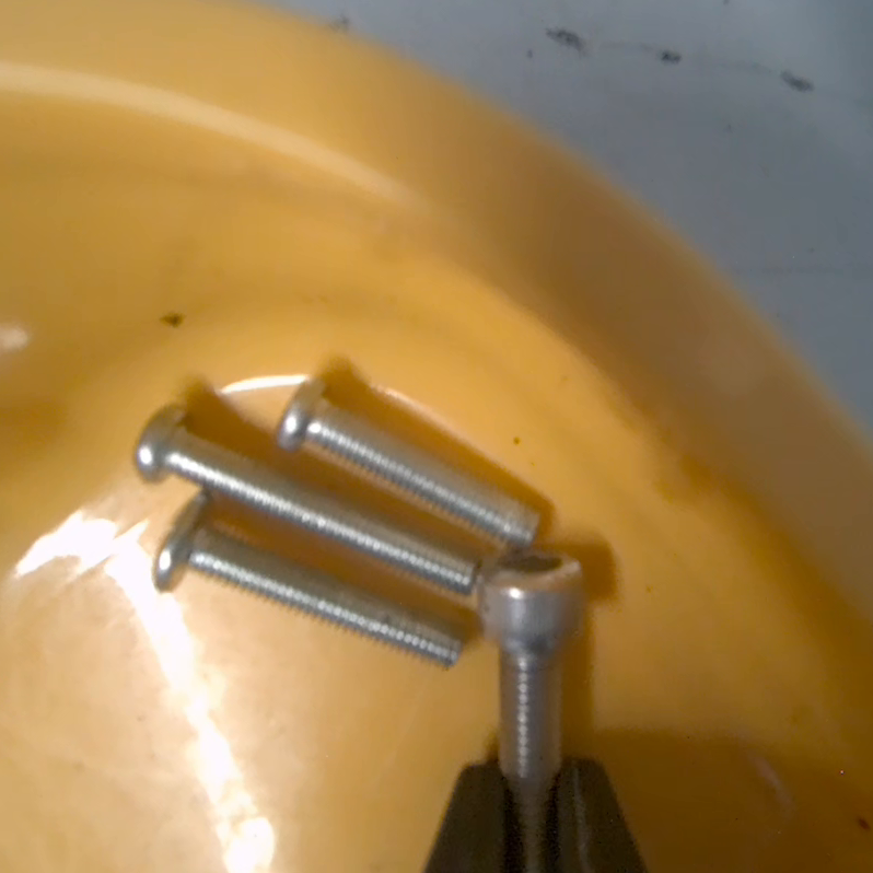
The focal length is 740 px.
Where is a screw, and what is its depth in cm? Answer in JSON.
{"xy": [330, 427], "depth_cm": 9.2}
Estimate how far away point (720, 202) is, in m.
0.099
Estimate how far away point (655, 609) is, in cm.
9.7
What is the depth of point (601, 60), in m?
0.098
